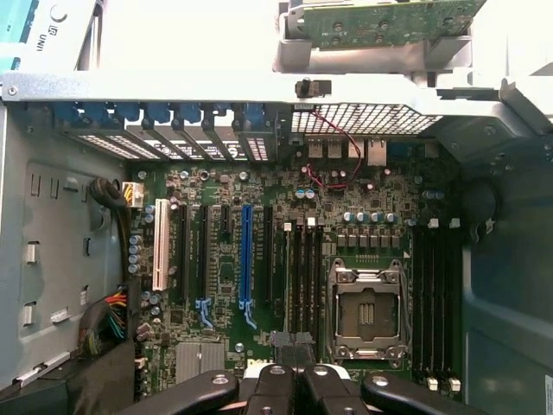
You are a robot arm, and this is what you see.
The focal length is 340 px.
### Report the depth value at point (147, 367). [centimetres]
32.8 cm

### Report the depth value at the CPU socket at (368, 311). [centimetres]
32.6 cm

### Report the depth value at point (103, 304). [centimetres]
27.7 cm

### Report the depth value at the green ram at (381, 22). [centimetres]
29.8 cm

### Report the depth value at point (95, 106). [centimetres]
21.8 cm

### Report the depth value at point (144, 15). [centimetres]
35.8 cm

